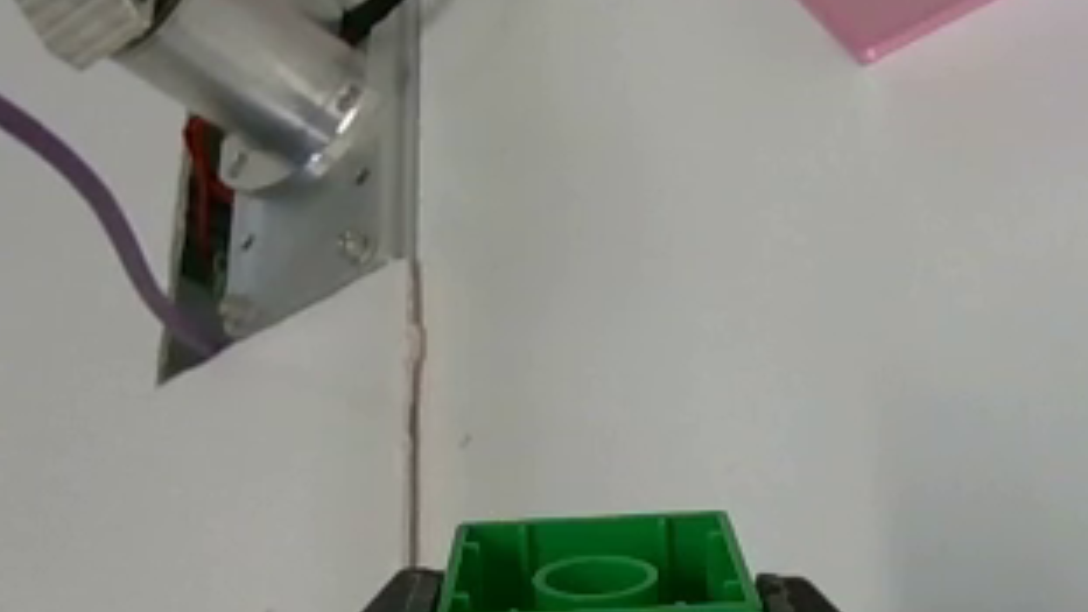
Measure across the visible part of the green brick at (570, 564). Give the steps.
Physical size ≈ 3.0 cm
Edges: (448, 569), (738, 559)
Size in the image = √((738 - 448)² + (569 - 559)²) = 290 px
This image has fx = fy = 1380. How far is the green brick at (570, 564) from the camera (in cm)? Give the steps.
Depth = focal length · physical size / size in the image = 1380 · 3.0 / 290 = 14.3 cm
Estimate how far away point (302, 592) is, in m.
0.43
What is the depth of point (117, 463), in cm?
51.7
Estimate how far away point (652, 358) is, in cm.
37.8
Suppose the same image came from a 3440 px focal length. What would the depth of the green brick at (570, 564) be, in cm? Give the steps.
Depth = focal length · physical size / size in the image = 3440 · 3.0 / 290 = 35.6 cm
